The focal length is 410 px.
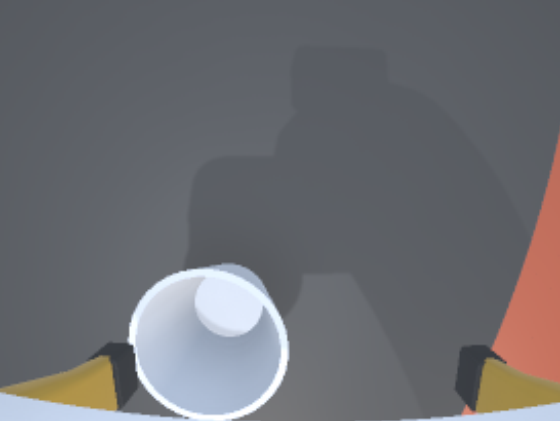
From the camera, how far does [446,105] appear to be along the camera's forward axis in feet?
0.768

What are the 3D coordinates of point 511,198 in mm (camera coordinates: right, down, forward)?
(147, -11, 235)

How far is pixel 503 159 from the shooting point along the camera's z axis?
0.235 metres

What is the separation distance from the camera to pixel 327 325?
23.5cm

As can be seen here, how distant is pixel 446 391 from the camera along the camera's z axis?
237 millimetres

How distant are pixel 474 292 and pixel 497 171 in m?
0.078

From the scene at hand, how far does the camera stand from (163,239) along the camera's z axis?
0.769 ft

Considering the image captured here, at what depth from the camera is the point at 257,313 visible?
231 millimetres

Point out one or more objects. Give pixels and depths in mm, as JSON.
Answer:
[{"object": "cup", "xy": [210, 343], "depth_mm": 217}]

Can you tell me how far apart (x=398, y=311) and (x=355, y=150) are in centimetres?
9.8

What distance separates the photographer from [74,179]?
0.233m

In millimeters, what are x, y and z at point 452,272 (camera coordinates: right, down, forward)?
(105, 36, 235)

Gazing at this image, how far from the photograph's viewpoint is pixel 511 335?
108.7 centimetres
